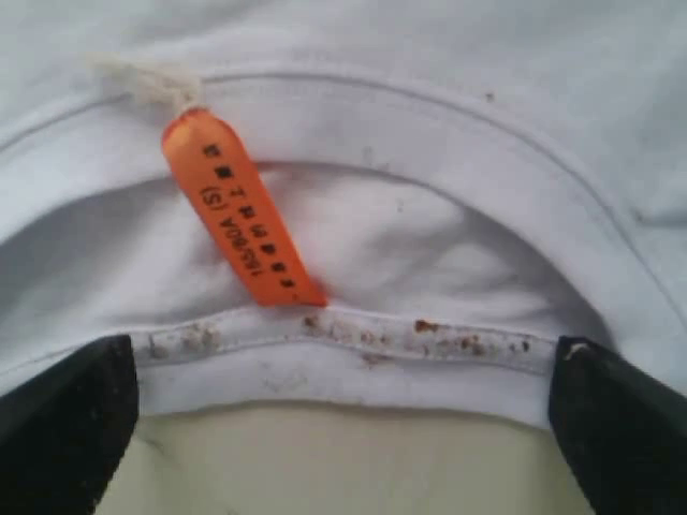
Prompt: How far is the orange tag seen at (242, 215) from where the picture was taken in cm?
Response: ~10.6cm

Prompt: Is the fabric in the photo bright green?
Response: No, it's white.

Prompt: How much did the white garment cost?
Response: Can't tell from the photo.

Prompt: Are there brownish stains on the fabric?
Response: Yes, there are several.

